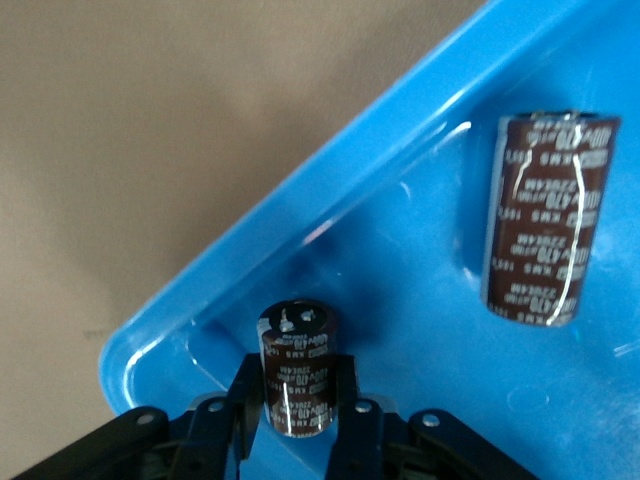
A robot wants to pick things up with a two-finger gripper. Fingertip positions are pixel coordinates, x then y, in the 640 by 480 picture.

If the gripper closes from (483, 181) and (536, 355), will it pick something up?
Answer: No

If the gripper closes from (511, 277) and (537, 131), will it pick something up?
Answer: No

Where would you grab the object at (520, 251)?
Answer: [[445, 210], [606, 208]]

